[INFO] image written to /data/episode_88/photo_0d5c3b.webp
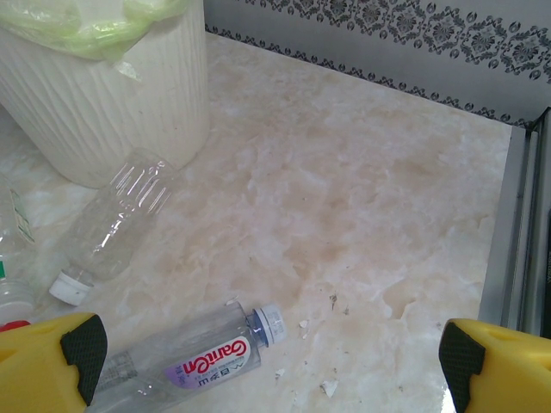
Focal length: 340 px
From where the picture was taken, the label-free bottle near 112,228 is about 33.0 cm away.
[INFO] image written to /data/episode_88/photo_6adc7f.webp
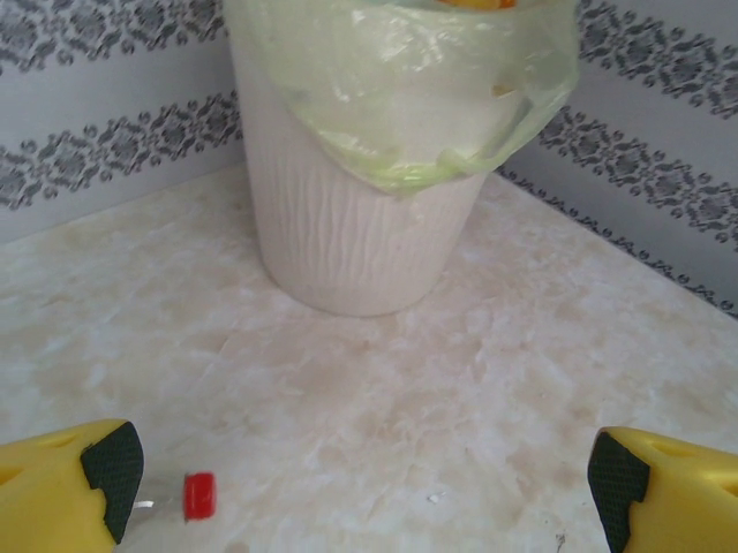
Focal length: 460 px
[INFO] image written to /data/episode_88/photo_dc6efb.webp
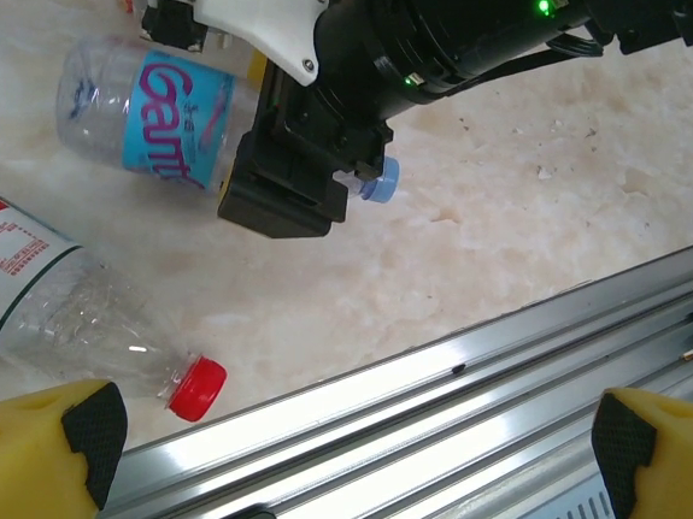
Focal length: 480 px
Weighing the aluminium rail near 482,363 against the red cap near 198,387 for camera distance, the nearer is the red cap.
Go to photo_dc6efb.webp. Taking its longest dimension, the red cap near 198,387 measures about 3.3 cm.
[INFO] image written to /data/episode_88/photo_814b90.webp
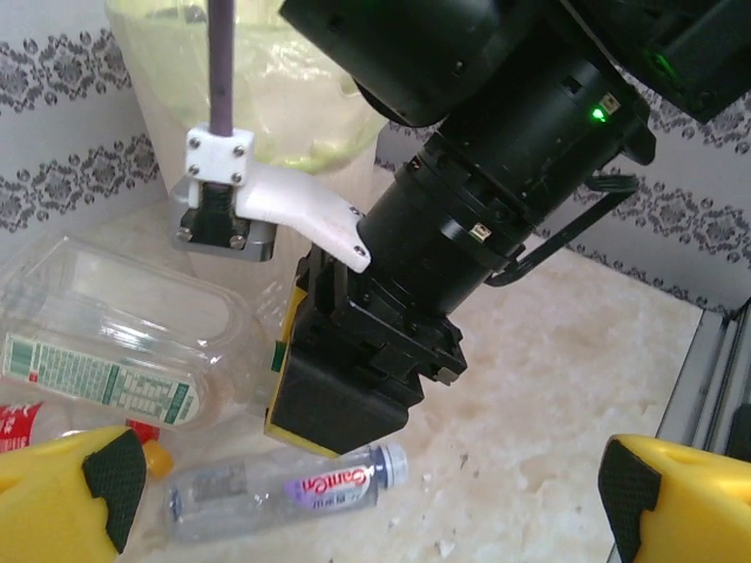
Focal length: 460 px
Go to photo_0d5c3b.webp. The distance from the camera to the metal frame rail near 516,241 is 39.4 cm.
